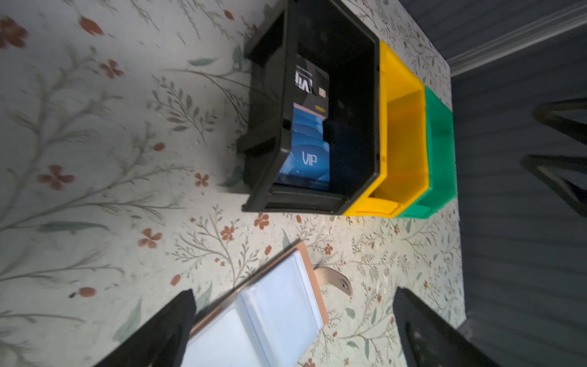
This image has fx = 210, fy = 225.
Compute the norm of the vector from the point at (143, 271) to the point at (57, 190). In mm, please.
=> 70 millimetres or so.
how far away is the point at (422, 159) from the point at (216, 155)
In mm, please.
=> Somewhere around 261 millimetres.
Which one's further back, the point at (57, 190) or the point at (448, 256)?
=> The point at (448, 256) is further.
